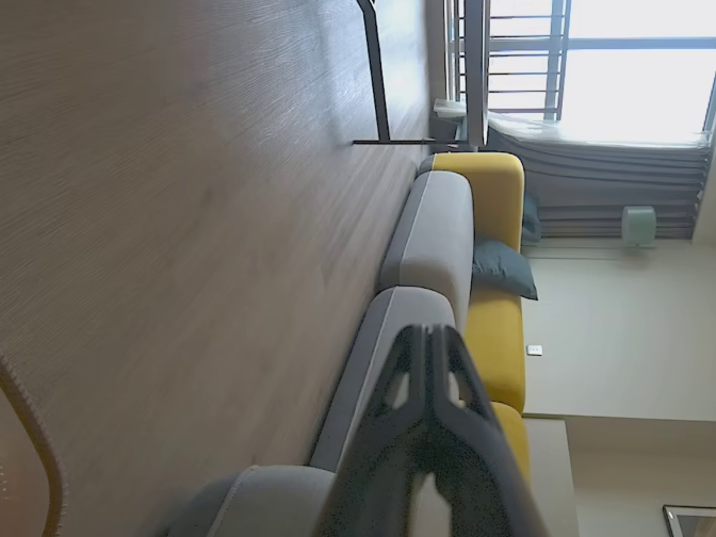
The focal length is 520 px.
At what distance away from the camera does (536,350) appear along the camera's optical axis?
9.147ft

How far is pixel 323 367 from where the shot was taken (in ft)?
4.912

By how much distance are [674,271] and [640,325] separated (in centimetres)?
74.6

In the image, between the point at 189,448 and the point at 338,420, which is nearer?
the point at 189,448

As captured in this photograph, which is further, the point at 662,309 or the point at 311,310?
the point at 662,309

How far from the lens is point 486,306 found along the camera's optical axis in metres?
2.639

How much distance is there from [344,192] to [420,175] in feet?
4.401

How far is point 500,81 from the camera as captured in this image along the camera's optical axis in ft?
11.638

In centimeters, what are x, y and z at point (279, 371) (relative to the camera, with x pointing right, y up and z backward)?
(-17.4, -23.3, -123.0)

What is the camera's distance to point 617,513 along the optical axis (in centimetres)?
223.9

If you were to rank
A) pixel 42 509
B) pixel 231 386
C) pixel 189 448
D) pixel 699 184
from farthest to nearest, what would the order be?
pixel 699 184, pixel 231 386, pixel 189 448, pixel 42 509

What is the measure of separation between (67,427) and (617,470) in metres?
2.524

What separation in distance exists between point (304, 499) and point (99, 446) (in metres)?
0.270

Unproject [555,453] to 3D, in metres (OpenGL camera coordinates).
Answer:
(0.876, -0.829, -2.223)

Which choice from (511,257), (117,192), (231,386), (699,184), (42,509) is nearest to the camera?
(42,509)

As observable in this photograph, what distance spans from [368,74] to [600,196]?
2.399m

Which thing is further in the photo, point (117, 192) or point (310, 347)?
point (310, 347)

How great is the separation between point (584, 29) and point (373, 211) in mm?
2294

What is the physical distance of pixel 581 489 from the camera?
236.5 cm

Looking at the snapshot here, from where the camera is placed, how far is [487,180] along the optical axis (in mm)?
2890

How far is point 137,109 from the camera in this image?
2.544 ft

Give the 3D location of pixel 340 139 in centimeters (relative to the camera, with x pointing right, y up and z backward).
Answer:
(-5.0, 39.5, -163.1)

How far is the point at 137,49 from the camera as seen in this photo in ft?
2.545
